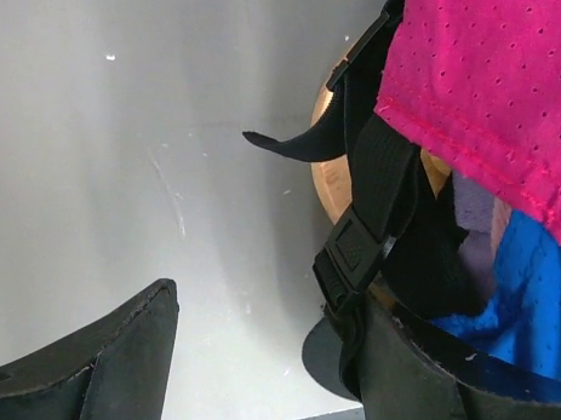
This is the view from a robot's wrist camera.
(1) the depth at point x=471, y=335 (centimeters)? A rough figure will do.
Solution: Its depth is about 11 centimeters.
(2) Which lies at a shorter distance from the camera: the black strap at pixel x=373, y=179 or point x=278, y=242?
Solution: The black strap at pixel x=373, y=179 is closest.
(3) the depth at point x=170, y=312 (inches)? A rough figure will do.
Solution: Point x=170, y=312 sits about 5 inches away.
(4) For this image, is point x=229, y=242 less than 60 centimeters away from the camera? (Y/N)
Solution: Y
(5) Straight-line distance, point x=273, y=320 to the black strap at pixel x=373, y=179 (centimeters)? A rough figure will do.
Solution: Estimated: 17 centimeters.
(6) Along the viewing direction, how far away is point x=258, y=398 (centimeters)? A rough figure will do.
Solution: 29 centimeters.
